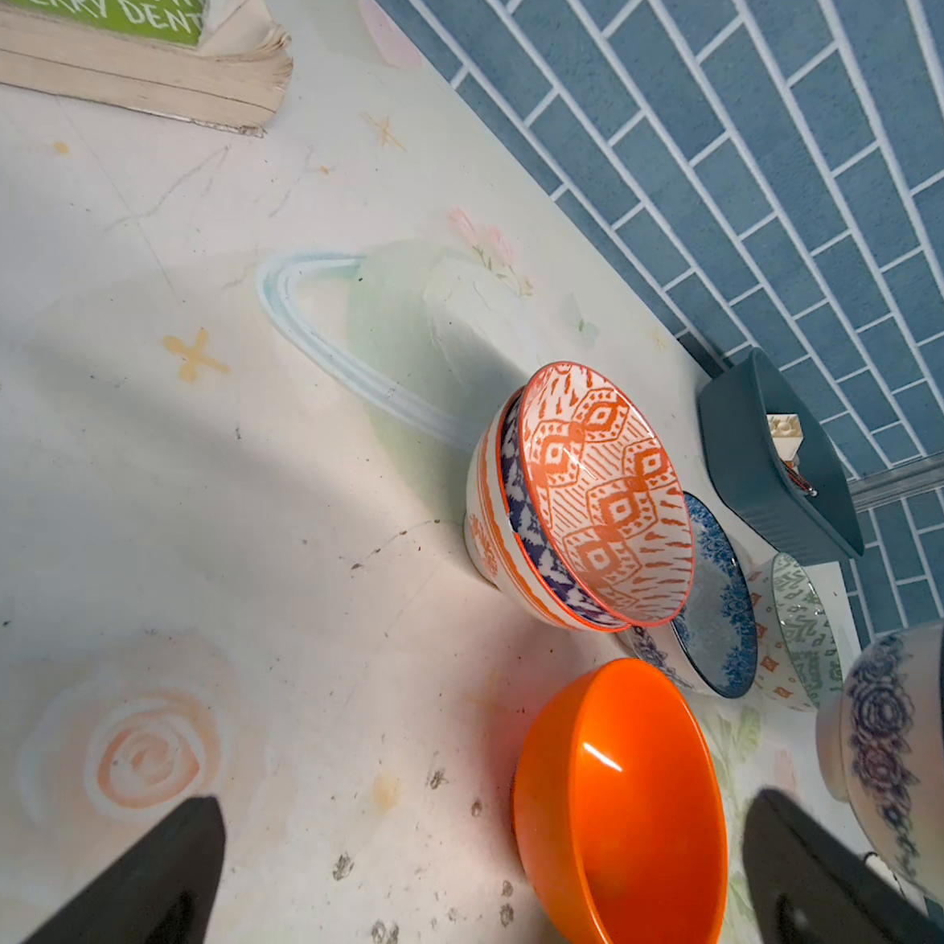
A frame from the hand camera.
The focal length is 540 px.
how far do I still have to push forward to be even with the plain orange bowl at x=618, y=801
112 mm
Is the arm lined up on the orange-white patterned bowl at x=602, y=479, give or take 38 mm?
No
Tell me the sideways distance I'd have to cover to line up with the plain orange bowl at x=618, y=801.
Right by 68 mm
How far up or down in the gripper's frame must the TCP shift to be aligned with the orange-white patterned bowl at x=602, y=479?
Down by 39 mm
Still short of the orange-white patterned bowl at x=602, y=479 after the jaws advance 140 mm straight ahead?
Yes
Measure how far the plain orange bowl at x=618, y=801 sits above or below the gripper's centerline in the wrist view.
Down by 159 mm
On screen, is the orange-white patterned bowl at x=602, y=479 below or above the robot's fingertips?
Above
